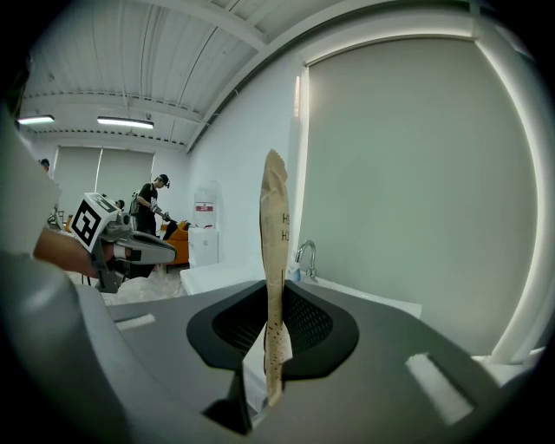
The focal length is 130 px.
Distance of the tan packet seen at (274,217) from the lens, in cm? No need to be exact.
Approximately 10 cm
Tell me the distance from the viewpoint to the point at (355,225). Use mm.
Approximately 631 mm
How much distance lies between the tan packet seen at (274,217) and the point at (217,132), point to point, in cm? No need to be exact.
Approximately 229 cm
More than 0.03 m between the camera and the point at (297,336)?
Yep
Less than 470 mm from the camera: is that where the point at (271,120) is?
Nope
